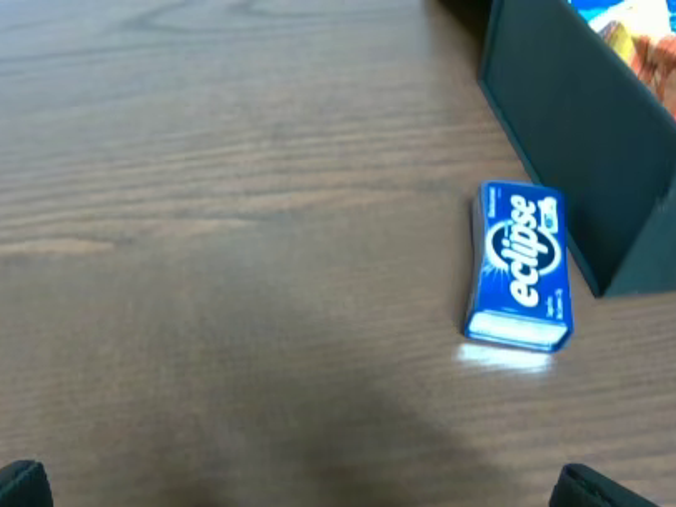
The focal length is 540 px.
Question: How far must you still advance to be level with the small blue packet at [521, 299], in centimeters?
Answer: 12.1

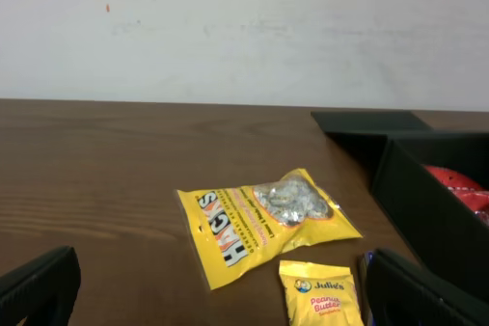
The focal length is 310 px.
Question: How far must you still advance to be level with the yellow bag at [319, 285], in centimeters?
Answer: 11.0

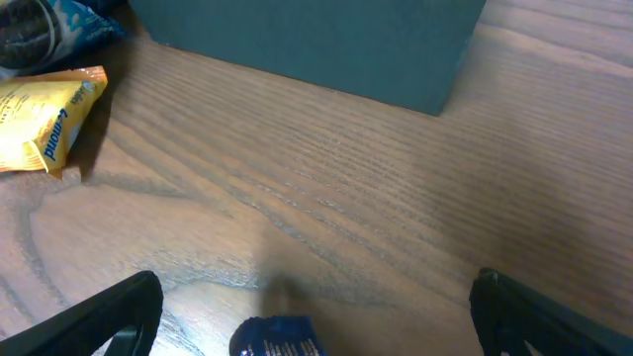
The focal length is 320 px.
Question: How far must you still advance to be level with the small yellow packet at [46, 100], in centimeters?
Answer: 10.4

